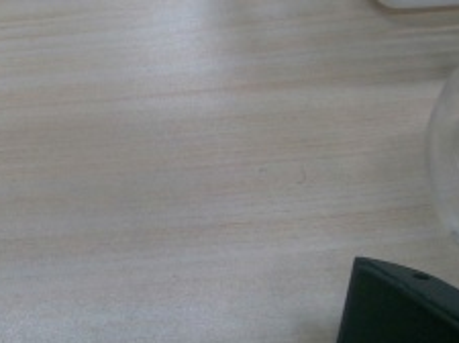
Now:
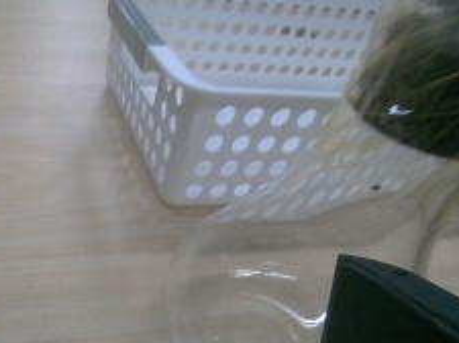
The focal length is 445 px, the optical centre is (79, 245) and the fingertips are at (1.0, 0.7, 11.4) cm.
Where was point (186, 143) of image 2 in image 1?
out of view
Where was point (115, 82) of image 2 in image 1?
out of view
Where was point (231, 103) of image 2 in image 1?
out of view
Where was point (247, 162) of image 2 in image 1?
out of view
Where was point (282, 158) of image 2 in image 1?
out of view
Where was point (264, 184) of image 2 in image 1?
out of view
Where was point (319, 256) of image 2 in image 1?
out of view
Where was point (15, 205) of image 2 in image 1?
[138, 17]
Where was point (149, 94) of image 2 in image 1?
out of view
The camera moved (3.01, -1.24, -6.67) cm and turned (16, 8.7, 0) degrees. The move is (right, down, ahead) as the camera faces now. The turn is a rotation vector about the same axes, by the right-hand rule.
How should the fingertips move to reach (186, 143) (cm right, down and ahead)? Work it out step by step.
Match in image 1: out of view, so can't triangulate
Depth ≈ 21.1 cm
Right of the camera = (x - centre x) · depth / focal length = (186 - 79) · 21.1 / 445 = 5.1 cm
Down from the camera = (y - centre y) · depth / focal length = (143 - 245) · 21.1 / 445 = -4.8 cm
Offset = (right, down, depth) - fingertips = (5.1, -4.8, 21.1) - (1.0, 0.7, 11.4) = (4.1, -5.5, 9.7) cm
Between the fingers? no
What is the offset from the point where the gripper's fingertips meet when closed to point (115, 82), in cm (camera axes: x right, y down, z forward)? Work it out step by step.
Match in image 1: out of view, so can't triangulate
Depth ≈ 31.4 cm
Right of the camera = (x - centre x) · depth / focal length = (115 - 79) · 31.4 / 445 = 2.5 cm
Down from the camera = (y - centre y) · depth / focal length = (82 - 245) · 31.4 / 445 = -11.5 cm
Offset = (right, down, depth) - fingertips = (2.5, -11.5, 31.4) - (1.0, 0.7, 11.4) = (1.5, -12.2, 20.0) cm
Between the fingers? no
